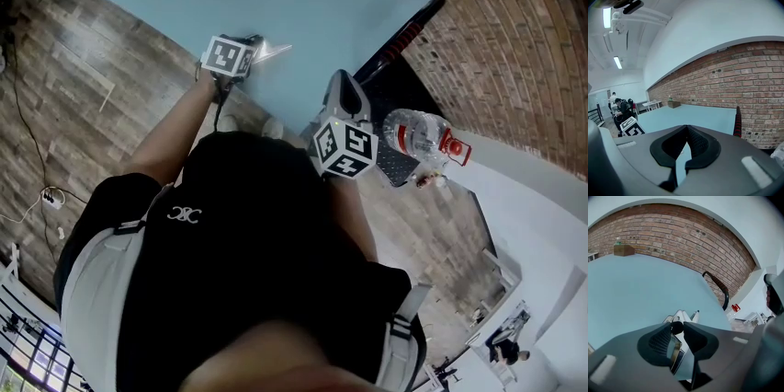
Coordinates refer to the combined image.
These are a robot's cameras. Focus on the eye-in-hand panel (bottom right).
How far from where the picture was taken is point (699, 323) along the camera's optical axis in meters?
0.165

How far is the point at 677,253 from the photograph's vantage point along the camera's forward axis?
566 millimetres

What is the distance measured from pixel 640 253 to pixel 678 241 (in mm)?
489

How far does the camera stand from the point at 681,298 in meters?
0.214

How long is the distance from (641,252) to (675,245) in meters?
0.424

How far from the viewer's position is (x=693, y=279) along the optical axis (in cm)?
43.8

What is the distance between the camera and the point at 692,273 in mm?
549

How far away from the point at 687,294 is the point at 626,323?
22.8cm

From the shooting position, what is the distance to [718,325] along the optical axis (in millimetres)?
191

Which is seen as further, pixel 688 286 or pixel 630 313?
pixel 688 286

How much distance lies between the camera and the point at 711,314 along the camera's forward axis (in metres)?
0.222

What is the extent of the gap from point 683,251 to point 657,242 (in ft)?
1.032

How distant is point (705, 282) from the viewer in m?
0.487

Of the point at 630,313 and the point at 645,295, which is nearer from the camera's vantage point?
the point at 630,313

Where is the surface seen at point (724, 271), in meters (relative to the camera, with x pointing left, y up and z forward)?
(-0.544, 0.311, 0.720)

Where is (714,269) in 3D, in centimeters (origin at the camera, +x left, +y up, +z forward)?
(-37.6, 31.5, 70.6)

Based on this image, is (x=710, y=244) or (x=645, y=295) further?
(x=710, y=244)
